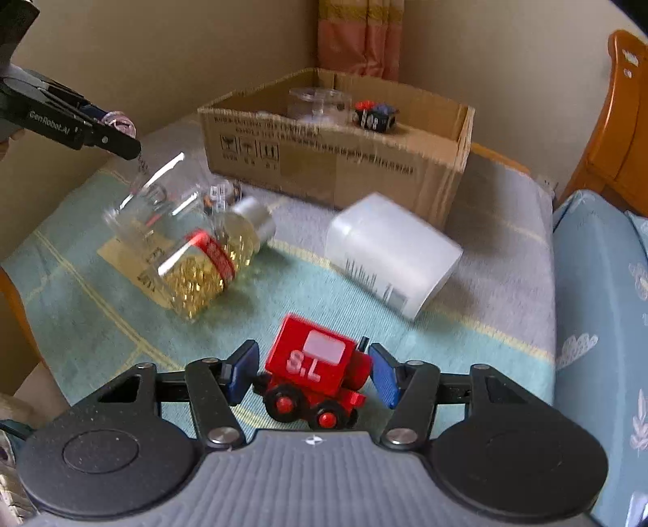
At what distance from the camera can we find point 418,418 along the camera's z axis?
0.063 m

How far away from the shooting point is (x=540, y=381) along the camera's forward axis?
17.3 cm

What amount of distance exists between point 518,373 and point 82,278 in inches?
14.61

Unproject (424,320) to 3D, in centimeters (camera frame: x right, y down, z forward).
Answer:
(8.0, 3.0, 20.7)

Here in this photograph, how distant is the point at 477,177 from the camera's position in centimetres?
34.1

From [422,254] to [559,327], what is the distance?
626mm

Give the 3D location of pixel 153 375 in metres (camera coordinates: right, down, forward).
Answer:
(-0.049, 0.030, 0.081)

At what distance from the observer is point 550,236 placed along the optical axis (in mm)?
291

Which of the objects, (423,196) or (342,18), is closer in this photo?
(423,196)

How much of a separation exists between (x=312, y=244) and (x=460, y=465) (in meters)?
0.217

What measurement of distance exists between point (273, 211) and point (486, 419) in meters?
0.248

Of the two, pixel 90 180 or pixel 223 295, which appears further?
pixel 90 180

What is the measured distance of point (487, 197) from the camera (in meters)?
0.314

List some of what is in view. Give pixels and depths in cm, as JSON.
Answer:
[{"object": "white tub", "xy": [389, 251], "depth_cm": 19.3}, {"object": "pill bottle", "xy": [207, 264], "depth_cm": 18.6}, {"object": "red train", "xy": [320, 377], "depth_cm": 11.7}]

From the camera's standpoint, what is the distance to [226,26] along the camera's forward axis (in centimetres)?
44.7

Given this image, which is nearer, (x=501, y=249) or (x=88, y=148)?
(x=501, y=249)

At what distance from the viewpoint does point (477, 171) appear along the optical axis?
1.151 ft

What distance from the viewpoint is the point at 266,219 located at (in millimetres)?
218
